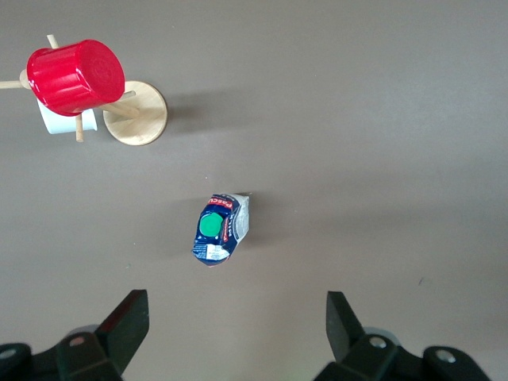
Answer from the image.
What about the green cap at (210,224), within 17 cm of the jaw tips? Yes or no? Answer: no
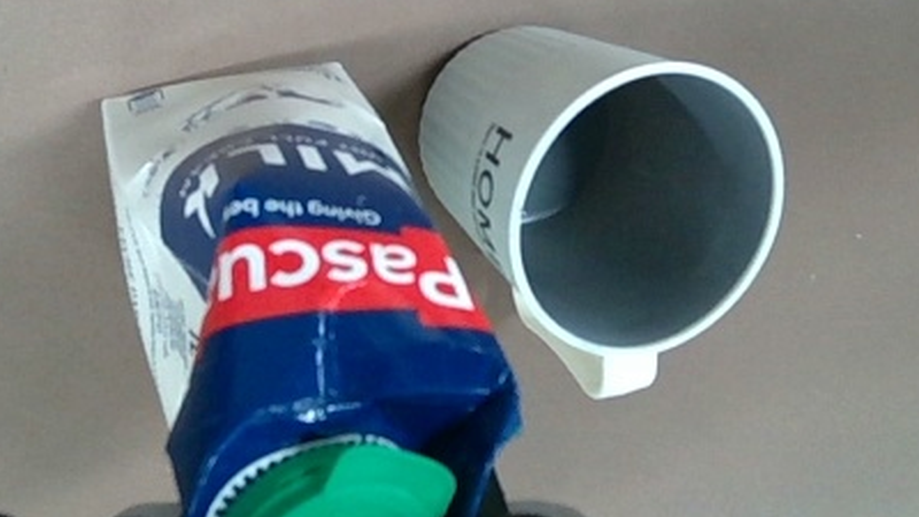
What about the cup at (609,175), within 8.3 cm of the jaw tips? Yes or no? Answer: no
